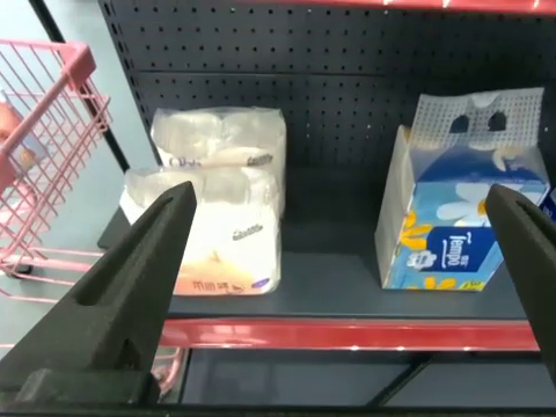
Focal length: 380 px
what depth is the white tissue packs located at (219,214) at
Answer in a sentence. The estimated depth of the white tissue packs located at (219,214) from the camera is 397 mm.
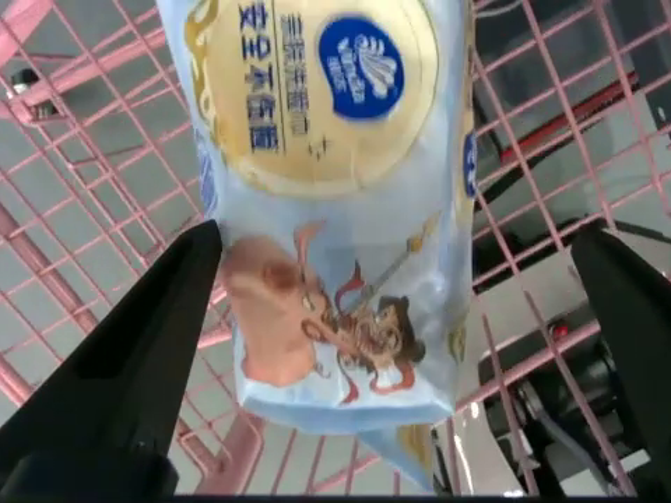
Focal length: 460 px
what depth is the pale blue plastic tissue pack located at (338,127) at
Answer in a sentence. The estimated depth of the pale blue plastic tissue pack located at (338,127) from the camera is 104 mm.
